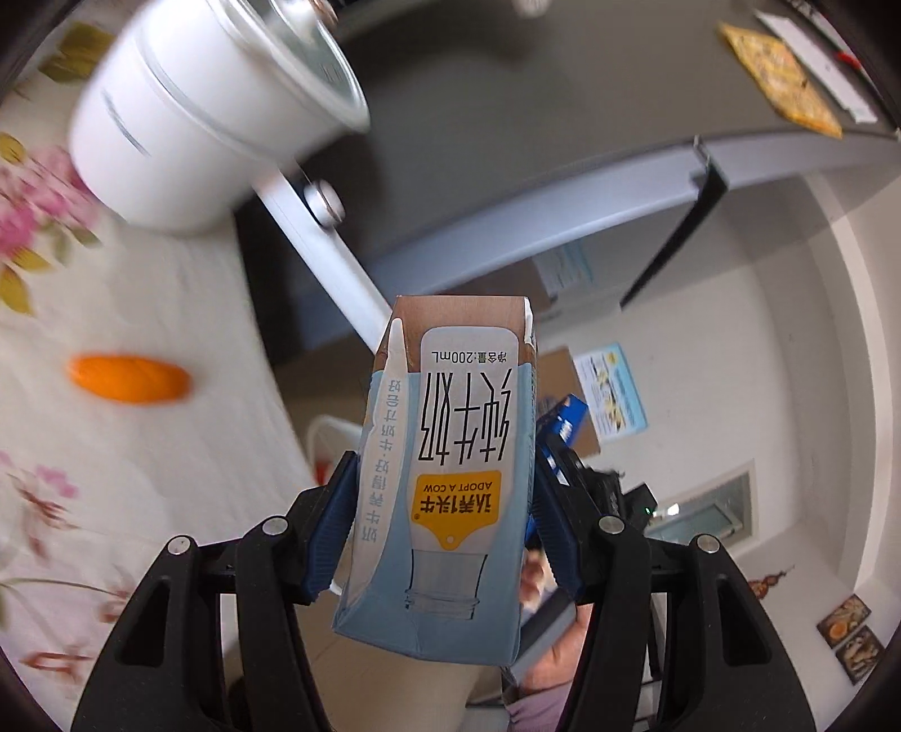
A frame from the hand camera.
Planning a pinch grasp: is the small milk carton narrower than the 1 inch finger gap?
no
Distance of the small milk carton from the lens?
roughly 4.1 inches
